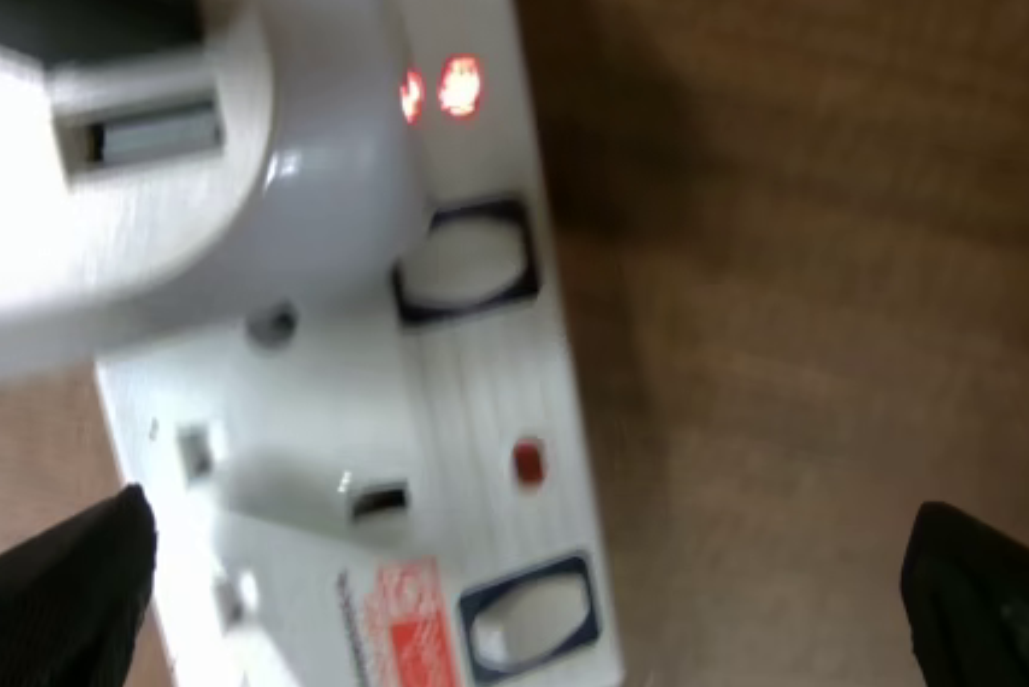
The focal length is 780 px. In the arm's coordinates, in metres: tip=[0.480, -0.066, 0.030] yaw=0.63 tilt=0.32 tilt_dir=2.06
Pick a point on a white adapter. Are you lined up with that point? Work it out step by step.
White adapter: at (32, 87)
Where the gripper would land: (524, 489)
Error right in the image ≈ -0.045 m
Error up in the image ≈ 0.052 m
Image right, in the arm's axes = (cos(yaw), sin(yaw)) = (cos(0.63), sin(0.63)) = (0.808, 0.589)
Image up, in the arm's axes = (-sin(yaw), cos(yaw)) = (-0.589, 0.808)
Move = error right * image right + error up * image up = -0.045 * (0.808, 0.589) + 0.052 * (-0.589, 0.808) = (-0.067, 0.016) m
New position = tip + move = (0.480, -0.066) + (-0.067, 0.016) = (0.413, -0.050) m
Length of the move = sqrt((-0.067)^2 + 0.016^2) = 0.069 m
Lined up (within 0.02 m)? 0.069 >= 0.02, so no
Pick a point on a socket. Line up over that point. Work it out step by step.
Socket: at (466, 449)
Where the gripper would land: (524, 489)
Error right in the image ≈ -0.009 m
Error up in the image ≈ 0.006 m
Image right, in the arm's axes = (cos(yaw), sin(yaw)) = (cos(0.63), sin(0.63)) = (0.808, 0.589)
Image up, in the arm's axes = (-sin(yaw), cos(yaw)) = (-0.589, 0.808)
Move = error right * image right + error up * image up = -0.009 * (0.808, 0.589) + 0.006 * (-0.589, 0.808) = (-0.011, 0.000) m
New position = tip + move = (0.480, -0.066) + (-0.011, 0.000) = (0.469, -0.066) m
Length of the move = sqrt((-0.011)^2 + 0.000^2) = 0.011 m
Lined up before the move (within 0.02 m)? 0.011 < 0.02, so yes
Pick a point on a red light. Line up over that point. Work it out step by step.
Red light: at (466, 87)
Where the gripper would land: (524, 489)
Error right in the image ≈ -0.008 m
Error up in the image ≈ 0.055 m
Image right, in the arm's axes = (cos(yaw), sin(yaw)) = (cos(0.63), sin(0.63)) = (0.808, 0.589)
Image up, in the arm's axes = (-sin(yaw), cos(yaw)) = (-0.589, 0.808)
Move = error right * image right + error up * image up = -0.008 * (0.808, 0.589) + 0.055 * (-0.589, 0.808) = (-0.039, 0.040) m
New position = tip + move = (0.480, -0.066) + (-0.039, 0.040) = (0.441, -0.026) m
Length of the move = sqrt((-0.039)^2 + 0.040^2) = 0.056 m
Lined up before the move (within 0.02 m)? 0.056 >= 0.02, so no
